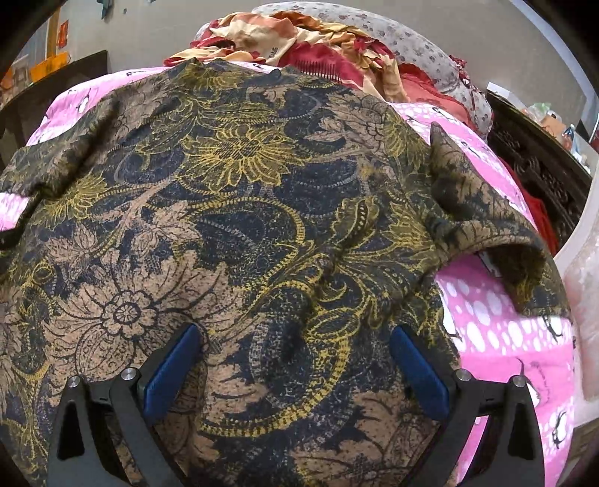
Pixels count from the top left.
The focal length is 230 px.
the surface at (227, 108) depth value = 18.2 cm.
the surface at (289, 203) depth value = 15.0 cm.
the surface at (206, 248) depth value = 12.4 cm.
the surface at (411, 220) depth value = 15.9 cm.
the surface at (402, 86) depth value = 54.6 cm.
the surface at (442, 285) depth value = 14.4 cm.
